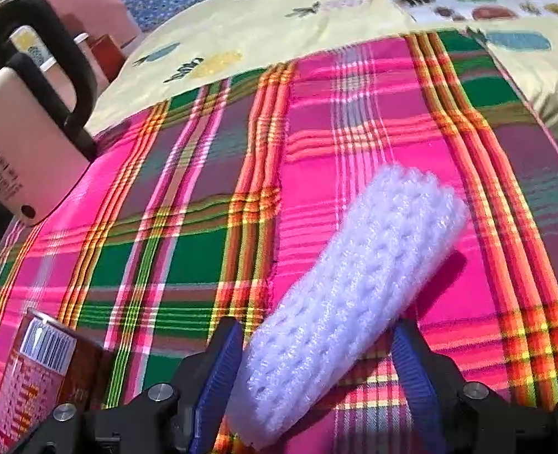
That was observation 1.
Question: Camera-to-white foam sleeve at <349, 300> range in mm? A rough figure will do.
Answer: 108

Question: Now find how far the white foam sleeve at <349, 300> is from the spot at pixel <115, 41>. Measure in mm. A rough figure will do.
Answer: 1485

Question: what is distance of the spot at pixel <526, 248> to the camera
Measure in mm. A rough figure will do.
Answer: 119

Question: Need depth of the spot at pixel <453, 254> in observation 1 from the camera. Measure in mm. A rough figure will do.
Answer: 132

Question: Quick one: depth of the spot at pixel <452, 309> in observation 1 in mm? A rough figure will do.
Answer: 118

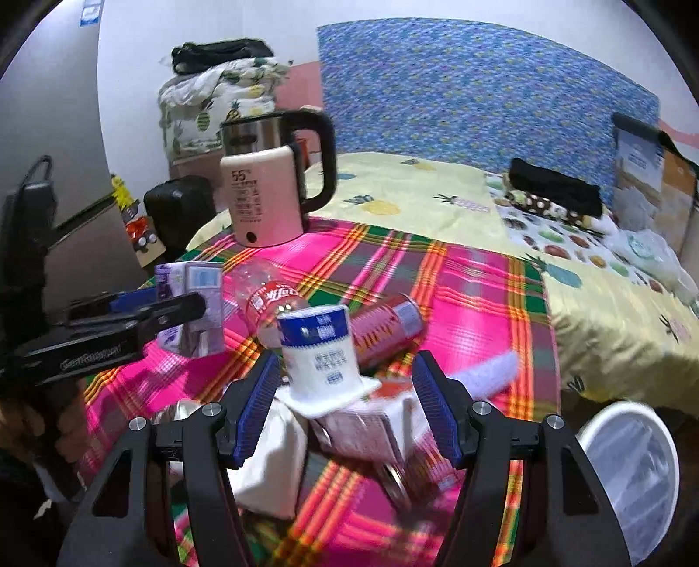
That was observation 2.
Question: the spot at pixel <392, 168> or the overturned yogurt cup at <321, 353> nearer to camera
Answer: overturned yogurt cup at <321, 353>

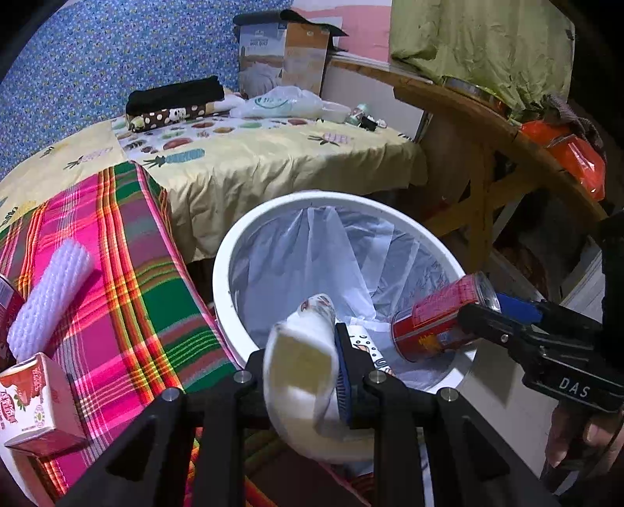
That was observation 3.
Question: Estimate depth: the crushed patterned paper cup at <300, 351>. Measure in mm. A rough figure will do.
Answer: 79

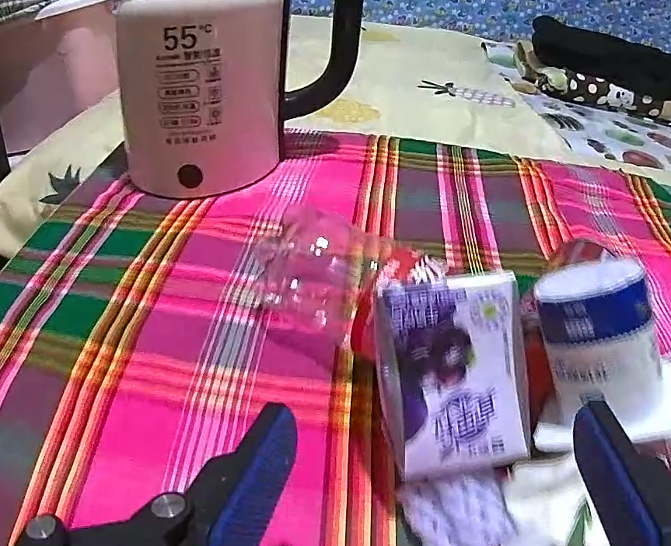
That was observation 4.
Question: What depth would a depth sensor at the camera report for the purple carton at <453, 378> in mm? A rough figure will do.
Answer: 161

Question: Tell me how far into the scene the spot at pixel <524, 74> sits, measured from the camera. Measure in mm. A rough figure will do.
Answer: 1075

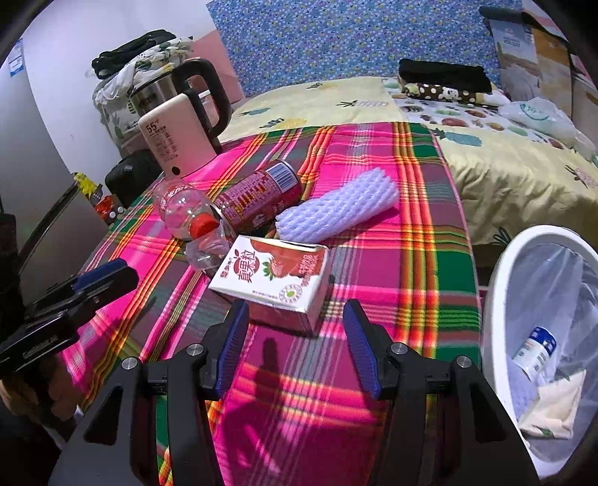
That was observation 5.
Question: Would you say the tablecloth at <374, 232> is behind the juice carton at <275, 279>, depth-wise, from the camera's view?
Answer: Yes

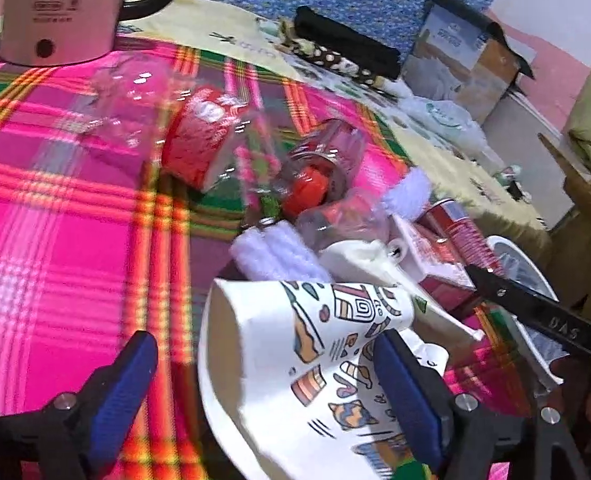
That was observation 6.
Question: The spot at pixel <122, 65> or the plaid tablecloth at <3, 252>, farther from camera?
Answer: spot at pixel <122, 65>

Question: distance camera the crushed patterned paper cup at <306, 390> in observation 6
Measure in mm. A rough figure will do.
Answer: 102

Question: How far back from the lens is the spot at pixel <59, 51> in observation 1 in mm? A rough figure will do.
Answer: 246

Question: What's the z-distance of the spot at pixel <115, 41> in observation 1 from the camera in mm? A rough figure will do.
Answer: 1143

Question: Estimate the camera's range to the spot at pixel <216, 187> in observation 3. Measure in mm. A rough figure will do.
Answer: 455

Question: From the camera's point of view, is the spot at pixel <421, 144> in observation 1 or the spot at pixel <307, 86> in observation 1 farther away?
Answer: spot at pixel <307, 86> in observation 1

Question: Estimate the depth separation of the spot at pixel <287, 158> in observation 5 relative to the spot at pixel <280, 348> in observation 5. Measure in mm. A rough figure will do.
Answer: 187

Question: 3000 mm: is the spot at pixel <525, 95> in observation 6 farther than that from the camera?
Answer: No

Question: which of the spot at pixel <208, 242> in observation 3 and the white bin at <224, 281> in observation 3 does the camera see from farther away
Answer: spot at pixel <208, 242> in observation 3

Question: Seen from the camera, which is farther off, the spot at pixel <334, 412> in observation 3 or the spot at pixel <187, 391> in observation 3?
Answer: spot at pixel <187, 391> in observation 3

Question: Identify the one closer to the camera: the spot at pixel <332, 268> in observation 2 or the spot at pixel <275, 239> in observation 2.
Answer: spot at pixel <332, 268> in observation 2

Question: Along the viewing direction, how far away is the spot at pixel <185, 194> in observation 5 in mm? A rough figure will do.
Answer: 229

